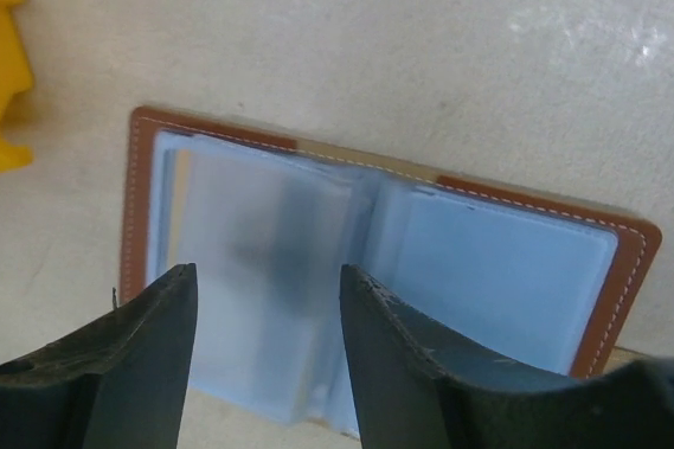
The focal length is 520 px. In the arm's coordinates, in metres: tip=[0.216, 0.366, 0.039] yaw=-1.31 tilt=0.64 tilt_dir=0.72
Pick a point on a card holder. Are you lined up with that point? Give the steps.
Card holder: pixel (269, 207)
Where the gripper would land if lowered straight down: (284, 262)
Gap right in the picture ≈ -0.005 m
Gap up in the picture ≈ 0.018 m
Picture right, in the arm's axes = (cos(yaw), sin(yaw)) = (cos(-1.31), sin(-1.31)) = (0.258, -0.966)
Picture up, in the arm's axes = (-sin(yaw), cos(yaw)) = (0.966, 0.258)
Move = gap right * picture right + gap up * picture up = -0.005 * (0.258, -0.966) + 0.018 * (0.966, 0.258) = (0.016, 0.009) m
New position = tip + move = (0.216, 0.366) + (0.016, 0.009) = (0.232, 0.375) m
Length of the move = sqrt(0.016^2 + 0.009^2) = 0.018 m
Lined up (within 0.02 m)? 0.018 < 0.02, so yes
